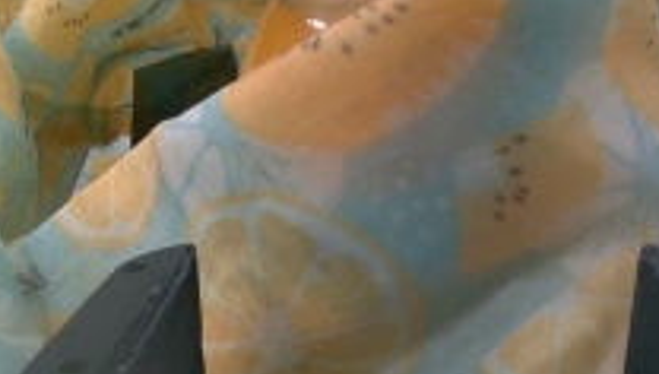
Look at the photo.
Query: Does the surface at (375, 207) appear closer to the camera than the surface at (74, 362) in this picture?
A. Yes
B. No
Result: B
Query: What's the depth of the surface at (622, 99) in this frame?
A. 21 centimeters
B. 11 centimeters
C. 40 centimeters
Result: B
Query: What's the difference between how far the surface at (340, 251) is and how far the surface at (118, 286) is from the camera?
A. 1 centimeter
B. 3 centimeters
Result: B
